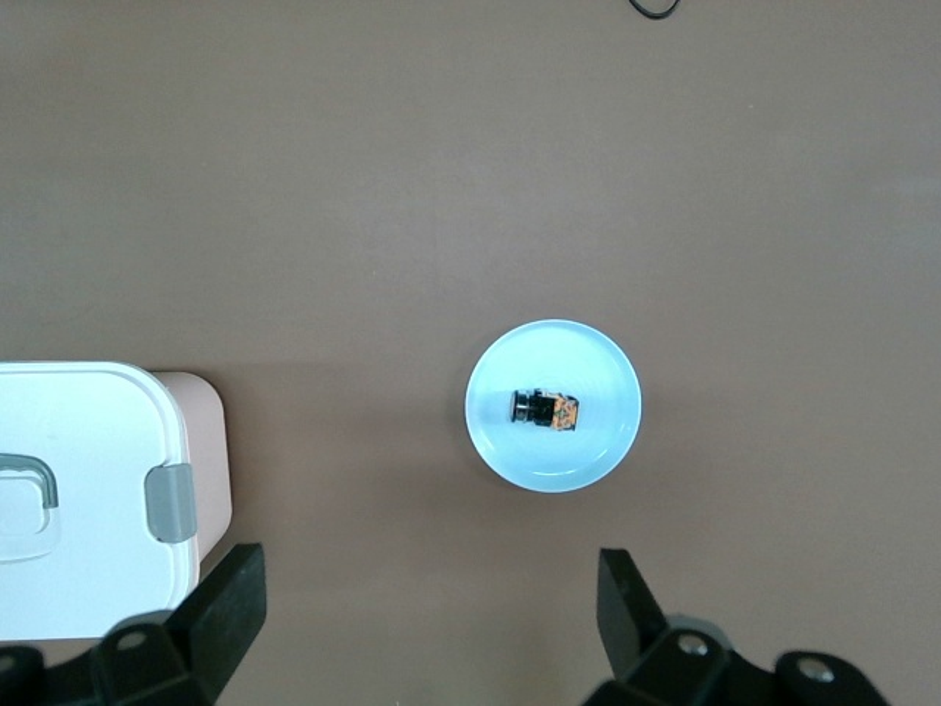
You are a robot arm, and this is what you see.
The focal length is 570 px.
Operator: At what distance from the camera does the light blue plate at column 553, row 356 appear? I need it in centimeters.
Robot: approximately 61.1cm
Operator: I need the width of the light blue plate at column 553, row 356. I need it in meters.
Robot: approximately 0.184m
